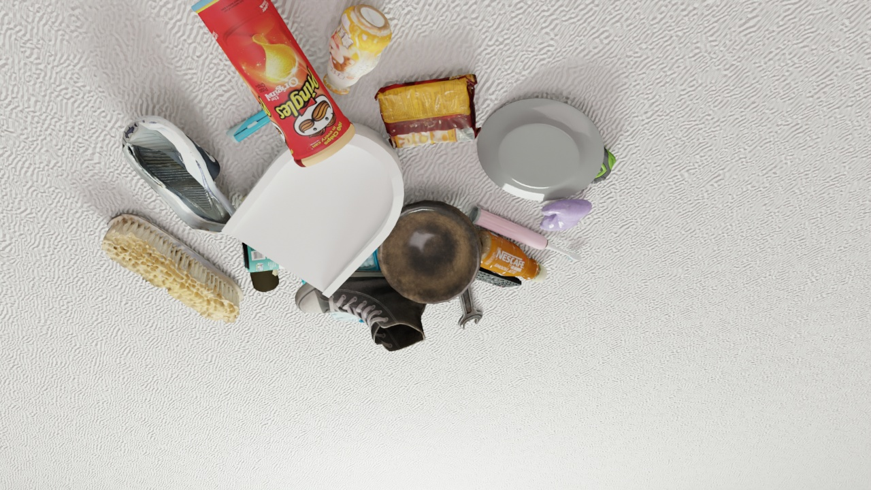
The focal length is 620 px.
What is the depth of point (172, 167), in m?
0.865
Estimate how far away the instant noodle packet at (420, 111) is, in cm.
83.7
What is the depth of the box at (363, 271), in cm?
110.5
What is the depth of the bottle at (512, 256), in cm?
105.6
